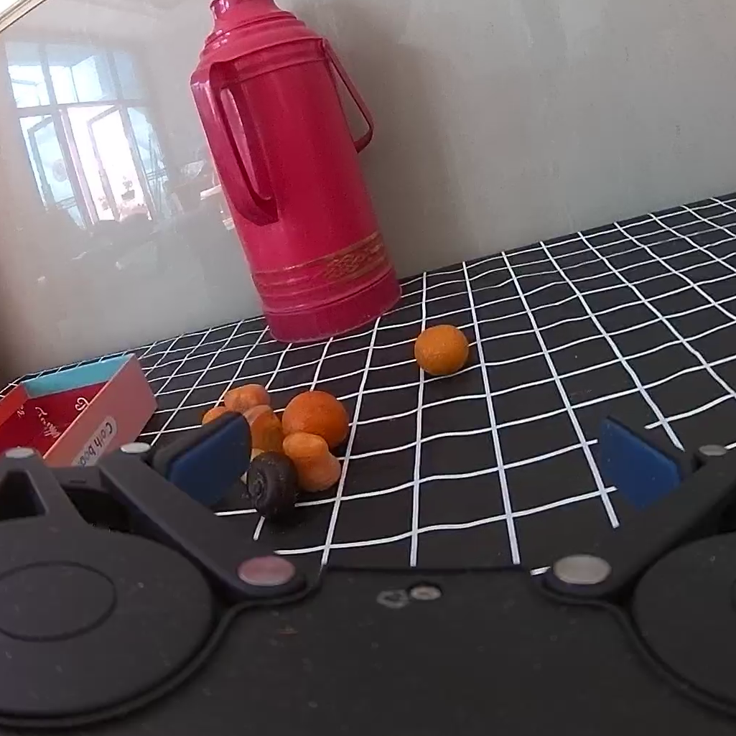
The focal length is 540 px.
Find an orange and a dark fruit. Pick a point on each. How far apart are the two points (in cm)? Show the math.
Orange: pixel (441, 347), depth ≈ 36.9 cm
Dark fruit: pixel (273, 486), depth ≈ 26.1 cm
Offset in the image plane ≈ 11.1 cm
Depth offset = 36.9 - 26.1 = 10.8 cm
Straight-line distance = sqrt(offset in the image plane^2 + depth offset^2) = sqrt(11.1^2 + 10.8^2) = 15.5 cm
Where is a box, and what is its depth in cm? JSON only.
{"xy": [82, 424], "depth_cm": 32.4}
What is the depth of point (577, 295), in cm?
44.7
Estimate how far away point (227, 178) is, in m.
0.432
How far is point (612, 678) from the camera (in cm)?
3.9
